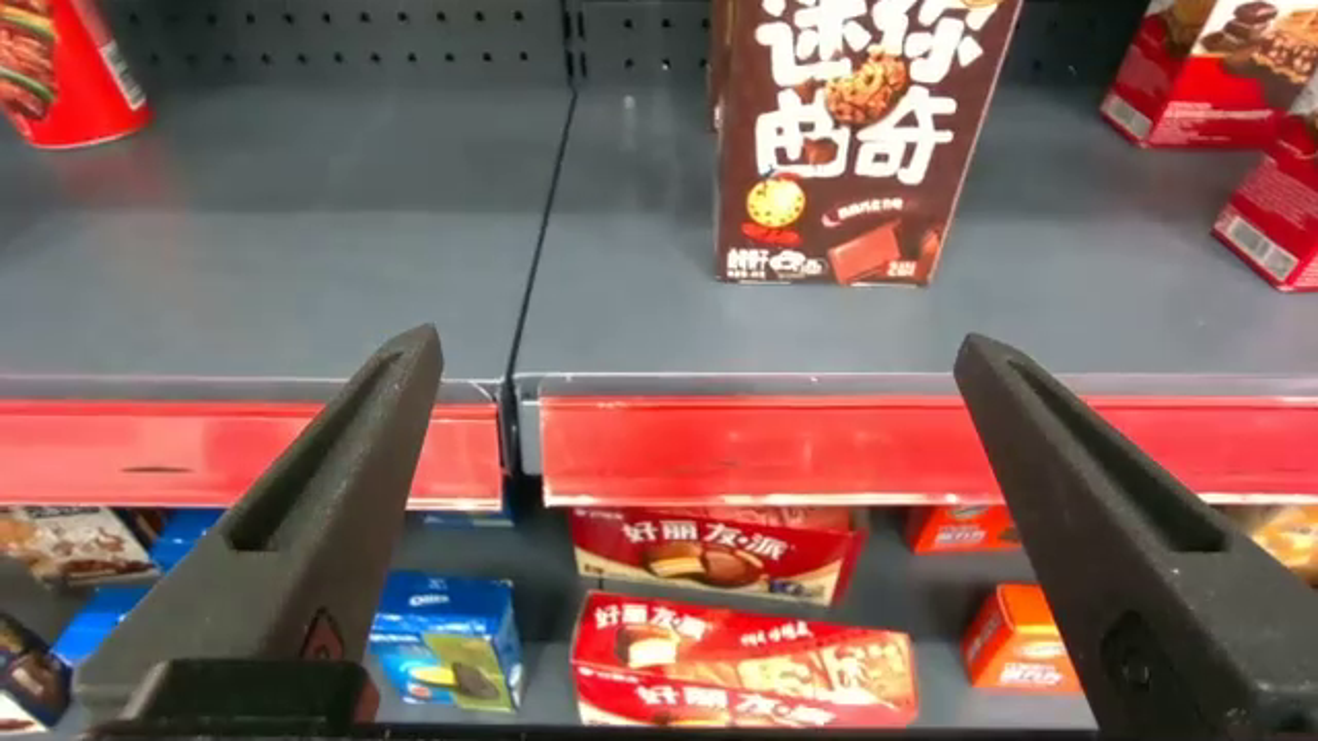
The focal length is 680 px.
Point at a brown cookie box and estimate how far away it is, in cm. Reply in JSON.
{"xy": [855, 134], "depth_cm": 24.3}
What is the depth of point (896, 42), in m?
0.222
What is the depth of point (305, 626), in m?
0.073
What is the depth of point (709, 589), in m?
0.622
